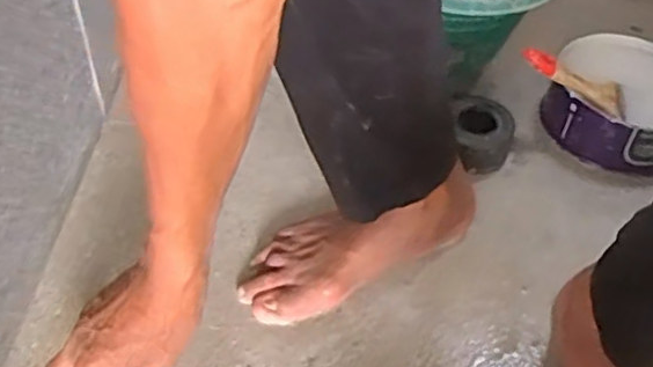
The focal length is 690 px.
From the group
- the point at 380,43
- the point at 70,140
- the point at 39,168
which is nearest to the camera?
the point at 380,43

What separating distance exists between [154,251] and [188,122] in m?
0.113

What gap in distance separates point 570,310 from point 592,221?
0.152m

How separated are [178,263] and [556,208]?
42.8cm

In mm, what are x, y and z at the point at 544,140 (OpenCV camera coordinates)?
(253, -50, 787)

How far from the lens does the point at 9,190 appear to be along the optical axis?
553mm

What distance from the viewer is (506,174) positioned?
74.6 centimetres

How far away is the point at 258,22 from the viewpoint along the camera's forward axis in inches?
13.26

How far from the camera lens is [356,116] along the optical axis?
19.13 inches

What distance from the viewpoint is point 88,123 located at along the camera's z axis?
718mm

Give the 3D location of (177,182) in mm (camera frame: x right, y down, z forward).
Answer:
(-82, -1, 385)

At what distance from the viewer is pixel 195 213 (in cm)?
41.1

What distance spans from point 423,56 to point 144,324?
10.29 inches

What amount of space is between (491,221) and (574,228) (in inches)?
3.28

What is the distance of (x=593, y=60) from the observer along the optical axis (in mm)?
818

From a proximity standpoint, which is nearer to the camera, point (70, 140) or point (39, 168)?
point (39, 168)

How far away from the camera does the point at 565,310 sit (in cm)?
57.4

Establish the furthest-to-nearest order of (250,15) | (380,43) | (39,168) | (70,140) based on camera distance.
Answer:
(70,140) → (39,168) → (380,43) → (250,15)

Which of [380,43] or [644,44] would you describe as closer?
[380,43]

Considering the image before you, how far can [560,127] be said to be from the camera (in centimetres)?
77.5

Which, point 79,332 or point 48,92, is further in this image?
point 48,92

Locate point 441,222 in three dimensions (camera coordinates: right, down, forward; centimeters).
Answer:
(10.7, 3.7, 63.6)

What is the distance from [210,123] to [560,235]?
1.446 ft
